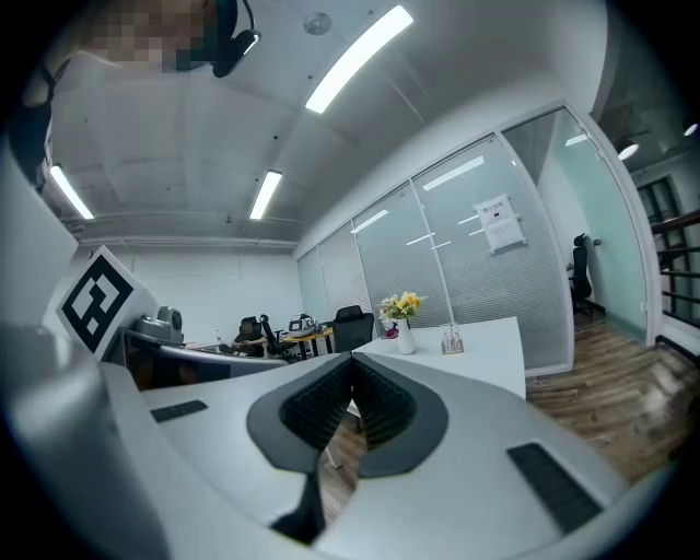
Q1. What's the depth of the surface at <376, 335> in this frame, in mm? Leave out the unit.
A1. 2429

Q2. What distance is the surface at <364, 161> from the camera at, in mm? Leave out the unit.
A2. 2482

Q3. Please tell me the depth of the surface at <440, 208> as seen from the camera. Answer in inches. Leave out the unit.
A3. 64.2

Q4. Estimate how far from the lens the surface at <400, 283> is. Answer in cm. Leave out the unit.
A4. 208.5

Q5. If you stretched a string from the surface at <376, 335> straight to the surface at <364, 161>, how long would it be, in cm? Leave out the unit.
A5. 286.8

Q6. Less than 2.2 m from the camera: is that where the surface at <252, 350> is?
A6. No

